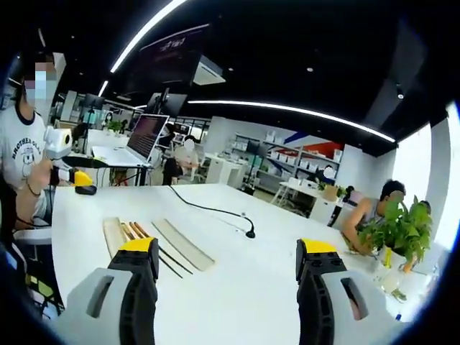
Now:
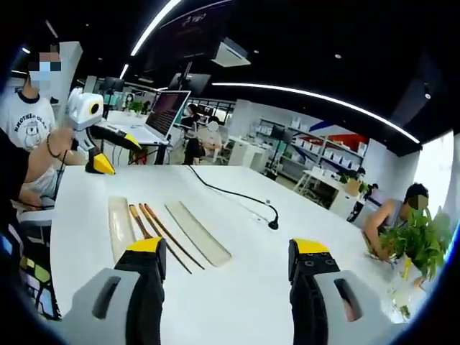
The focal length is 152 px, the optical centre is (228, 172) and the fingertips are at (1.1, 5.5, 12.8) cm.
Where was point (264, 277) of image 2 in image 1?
[246, 278]
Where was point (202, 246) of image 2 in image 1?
[188, 255]
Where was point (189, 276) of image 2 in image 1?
[179, 279]
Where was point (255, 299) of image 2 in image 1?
[240, 296]
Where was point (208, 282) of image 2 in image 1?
[195, 285]
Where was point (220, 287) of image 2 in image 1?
[207, 287]
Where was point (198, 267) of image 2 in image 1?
[186, 272]
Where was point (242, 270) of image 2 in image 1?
[225, 273]
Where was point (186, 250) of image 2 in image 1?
[175, 259]
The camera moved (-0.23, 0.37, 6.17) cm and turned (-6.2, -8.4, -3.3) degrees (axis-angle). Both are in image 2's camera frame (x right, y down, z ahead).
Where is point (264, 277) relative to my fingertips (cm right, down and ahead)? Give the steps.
Match in image 1: (246, 278)
Lens distortion: large, but it mostly cancels out here
Without the rotation = (246, 278) rotated by (6.2, 8.4, 3.3) degrees = (262, 259)
Disparity in y = 259 − 277 = -18 px
Pixels from centre = 259 − 172 = 87 px
Depth = (focal length × move down − pixels from centre × move ahead) / disparity = (152 × 0.37 − 87 × 6.17) / (-18) = (56.24 − 536.79) / (-18) = -480.55 / (-18) = 26.7 cm
Right of the camera ≈ 8.0 cm
Down from the camera ≈ 22.9 cm
Offset = (right, down, depth) − fingertips = (8.0, 22.9, 26.7) − (1.1, 5.5, 12.8) = (6.9, 17.4, 13.9) cm
Between the fingers? no
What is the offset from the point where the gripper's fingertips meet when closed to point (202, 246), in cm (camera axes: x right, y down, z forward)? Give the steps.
Match in image 1: (188, 255)
Lens distortion: too large to triangulate
Depth by eye ≈ 30.4 cm
Right of the camera ≈ -5.7 cm
Down from the camera ≈ 16.5 cm
Offset = (right, down, depth) − fingertips = (-5.7, 16.5, 30.4) − (1.1, 5.5, 12.8) = (-6.8, 11.0, 17.6) cm
Between the fingers? no
